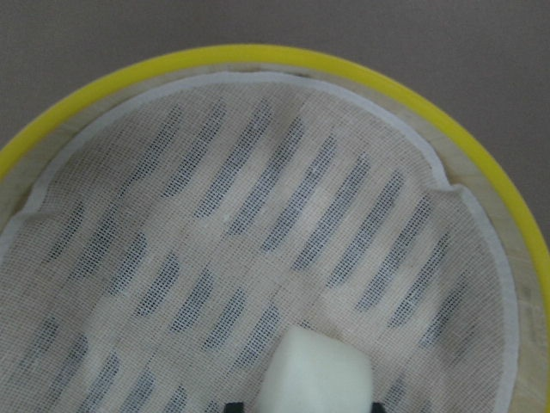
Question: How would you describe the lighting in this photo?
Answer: Dim and rather dull

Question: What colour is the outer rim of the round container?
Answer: Yellow

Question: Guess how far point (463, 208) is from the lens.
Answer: approximately 6.2in

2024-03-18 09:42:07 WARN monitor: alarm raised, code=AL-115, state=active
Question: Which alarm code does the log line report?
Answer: The log line reports alarm code AL-115.

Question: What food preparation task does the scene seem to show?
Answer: Handling a bun in a steamer

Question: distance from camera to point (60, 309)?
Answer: approximately 6.5in

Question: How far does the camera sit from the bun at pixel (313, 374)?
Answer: approximately 5.7in

